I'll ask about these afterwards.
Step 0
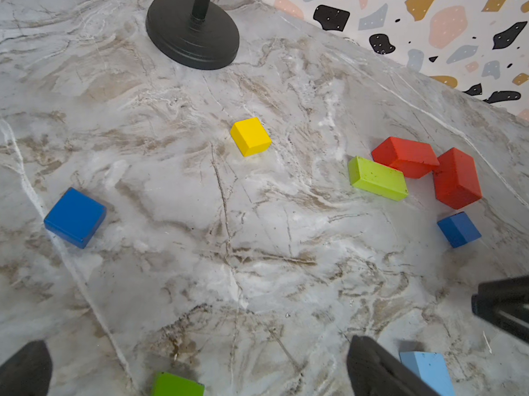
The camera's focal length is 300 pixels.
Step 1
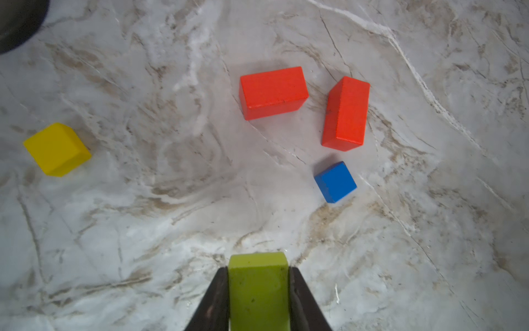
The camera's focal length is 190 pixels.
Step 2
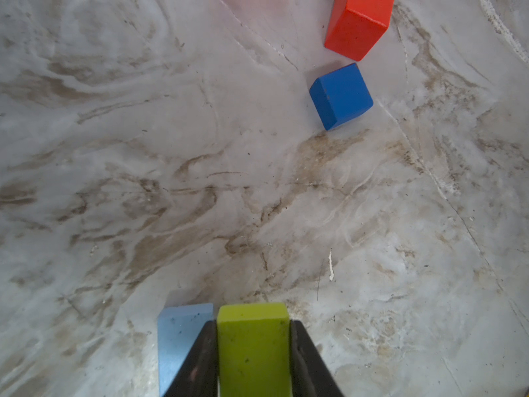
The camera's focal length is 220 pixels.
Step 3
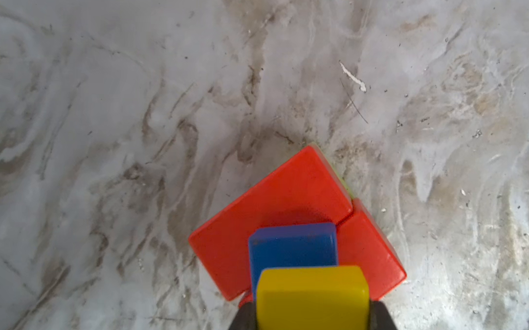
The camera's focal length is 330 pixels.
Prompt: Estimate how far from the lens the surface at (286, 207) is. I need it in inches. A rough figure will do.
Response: 5 in.

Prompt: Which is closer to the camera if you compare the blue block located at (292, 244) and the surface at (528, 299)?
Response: The blue block located at (292, 244).

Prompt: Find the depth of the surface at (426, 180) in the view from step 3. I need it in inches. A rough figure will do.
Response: 6 in.

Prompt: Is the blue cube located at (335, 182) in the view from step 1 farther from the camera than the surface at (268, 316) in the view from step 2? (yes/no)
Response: Yes.

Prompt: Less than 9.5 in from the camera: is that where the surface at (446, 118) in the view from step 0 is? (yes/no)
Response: No.

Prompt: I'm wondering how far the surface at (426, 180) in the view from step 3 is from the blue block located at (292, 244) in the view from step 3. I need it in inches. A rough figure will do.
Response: 3 in.

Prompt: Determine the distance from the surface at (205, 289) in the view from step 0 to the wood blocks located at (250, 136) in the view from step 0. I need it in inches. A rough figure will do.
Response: 6 in.

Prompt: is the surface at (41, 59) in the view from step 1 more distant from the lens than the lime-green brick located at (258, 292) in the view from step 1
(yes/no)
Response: Yes.

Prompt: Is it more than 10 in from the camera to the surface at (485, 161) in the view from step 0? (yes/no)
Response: Yes.

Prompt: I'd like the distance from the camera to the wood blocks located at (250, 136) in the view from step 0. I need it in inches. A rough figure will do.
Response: 12 in.

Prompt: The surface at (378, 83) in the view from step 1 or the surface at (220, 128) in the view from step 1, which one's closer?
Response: The surface at (220, 128) in the view from step 1.

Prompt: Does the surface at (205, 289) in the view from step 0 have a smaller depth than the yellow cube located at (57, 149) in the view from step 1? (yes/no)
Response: No.

